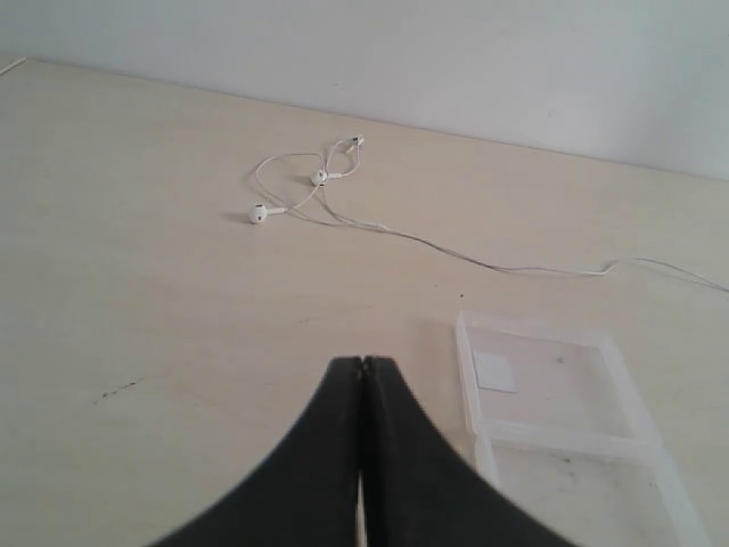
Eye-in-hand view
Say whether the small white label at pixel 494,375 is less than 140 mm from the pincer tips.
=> no
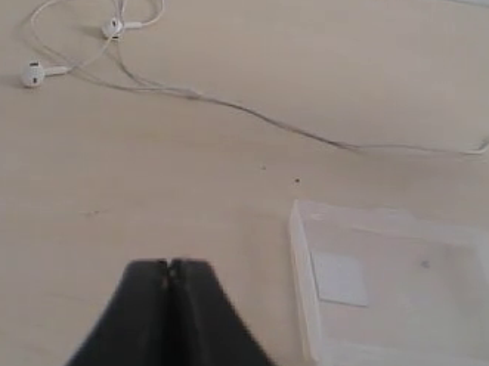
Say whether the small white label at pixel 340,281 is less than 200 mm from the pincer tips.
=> no
